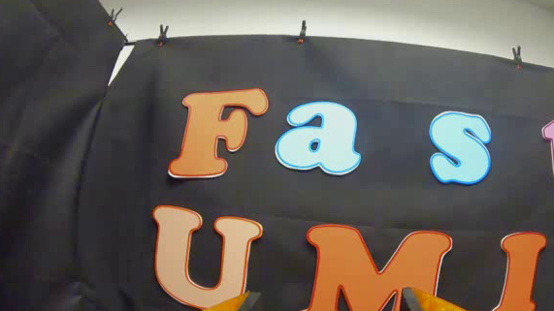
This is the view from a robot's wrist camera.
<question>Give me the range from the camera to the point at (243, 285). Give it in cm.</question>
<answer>73.7 centimeters, roughly.</answer>
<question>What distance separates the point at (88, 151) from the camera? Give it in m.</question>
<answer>Estimated at 0.929 meters.</answer>
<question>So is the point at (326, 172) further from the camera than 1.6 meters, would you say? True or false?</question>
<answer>False</answer>
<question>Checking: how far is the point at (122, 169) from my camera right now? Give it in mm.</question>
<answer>Depth: 928 millimeters.</answer>
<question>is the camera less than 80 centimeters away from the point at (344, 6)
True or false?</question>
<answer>False</answer>
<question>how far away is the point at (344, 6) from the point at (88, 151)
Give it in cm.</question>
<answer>I get 161.1 centimeters.</answer>
